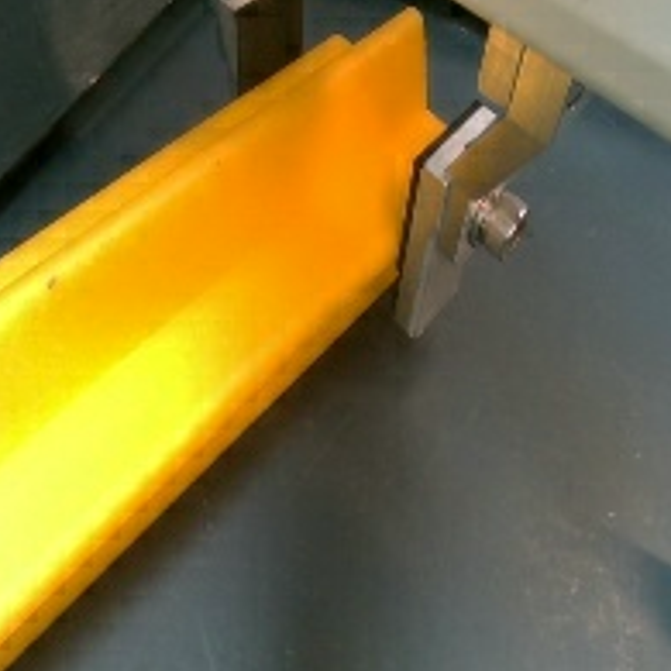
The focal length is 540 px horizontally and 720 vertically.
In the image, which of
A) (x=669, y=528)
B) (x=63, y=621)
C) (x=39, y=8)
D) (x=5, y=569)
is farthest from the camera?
(x=39, y=8)

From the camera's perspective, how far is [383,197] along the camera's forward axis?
128mm

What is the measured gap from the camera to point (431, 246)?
108mm

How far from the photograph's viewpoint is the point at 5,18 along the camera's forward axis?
155 millimetres

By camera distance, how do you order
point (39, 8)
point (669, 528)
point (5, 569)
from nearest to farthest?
point (5, 569), point (669, 528), point (39, 8)

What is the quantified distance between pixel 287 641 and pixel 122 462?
46mm

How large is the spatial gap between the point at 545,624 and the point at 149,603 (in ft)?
0.283

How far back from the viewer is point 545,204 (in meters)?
0.180

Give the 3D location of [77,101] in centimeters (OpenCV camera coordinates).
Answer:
(-8.5, -5.8, 17.2)

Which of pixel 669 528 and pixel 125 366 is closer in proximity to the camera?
pixel 125 366

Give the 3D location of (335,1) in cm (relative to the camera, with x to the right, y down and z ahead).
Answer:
(0.0, -10.4, 22.2)

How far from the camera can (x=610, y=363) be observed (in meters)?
0.154

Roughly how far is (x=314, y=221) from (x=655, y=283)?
4.43 inches

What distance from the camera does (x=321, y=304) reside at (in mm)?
116

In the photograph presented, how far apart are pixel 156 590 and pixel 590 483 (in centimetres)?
10.5

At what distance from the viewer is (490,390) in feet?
0.480

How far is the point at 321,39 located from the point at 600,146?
107 mm

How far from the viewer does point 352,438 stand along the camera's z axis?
13.6 cm

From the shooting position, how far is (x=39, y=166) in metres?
0.166

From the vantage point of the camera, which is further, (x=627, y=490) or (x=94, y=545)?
(x=627, y=490)

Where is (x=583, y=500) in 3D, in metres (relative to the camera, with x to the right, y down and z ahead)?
(0.060, 0.030, 0.135)

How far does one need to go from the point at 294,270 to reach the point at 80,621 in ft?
0.236

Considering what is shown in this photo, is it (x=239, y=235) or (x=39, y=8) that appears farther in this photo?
(x=39, y=8)
